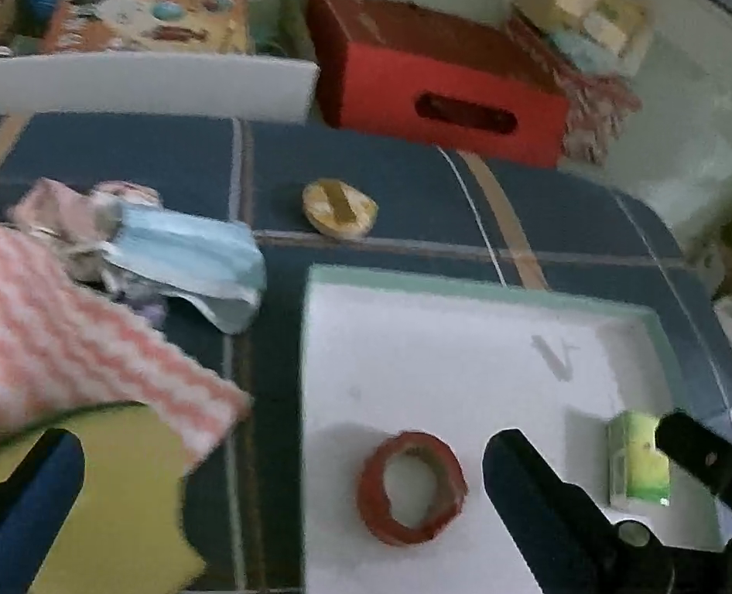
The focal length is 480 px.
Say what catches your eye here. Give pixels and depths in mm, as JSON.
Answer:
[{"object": "sponge", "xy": [112, 540], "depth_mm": 126}, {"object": "pink cloth", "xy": [11, 339], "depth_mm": 126}]

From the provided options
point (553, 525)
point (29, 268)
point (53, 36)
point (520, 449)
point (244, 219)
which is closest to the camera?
point (553, 525)

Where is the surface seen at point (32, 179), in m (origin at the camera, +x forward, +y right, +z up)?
(0.282, -0.244, 0.090)

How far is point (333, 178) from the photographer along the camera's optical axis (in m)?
0.377

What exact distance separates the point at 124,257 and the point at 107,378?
85mm

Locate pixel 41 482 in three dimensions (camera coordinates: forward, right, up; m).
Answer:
(0.073, -0.063, -0.038)

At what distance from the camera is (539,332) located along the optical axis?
1.090 ft

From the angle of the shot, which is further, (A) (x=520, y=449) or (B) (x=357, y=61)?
(B) (x=357, y=61)

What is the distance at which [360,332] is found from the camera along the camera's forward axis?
0.932 feet

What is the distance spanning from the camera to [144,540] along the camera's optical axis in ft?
0.447

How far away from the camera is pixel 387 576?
0.205 meters

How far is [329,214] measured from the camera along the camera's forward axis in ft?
1.064

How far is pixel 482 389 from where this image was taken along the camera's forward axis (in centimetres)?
28.8

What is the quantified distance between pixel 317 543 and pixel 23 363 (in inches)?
6.05

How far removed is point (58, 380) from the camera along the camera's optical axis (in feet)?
0.460

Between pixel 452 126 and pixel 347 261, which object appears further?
pixel 452 126

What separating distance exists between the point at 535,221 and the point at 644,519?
27.6 centimetres

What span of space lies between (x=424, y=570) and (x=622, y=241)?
400mm
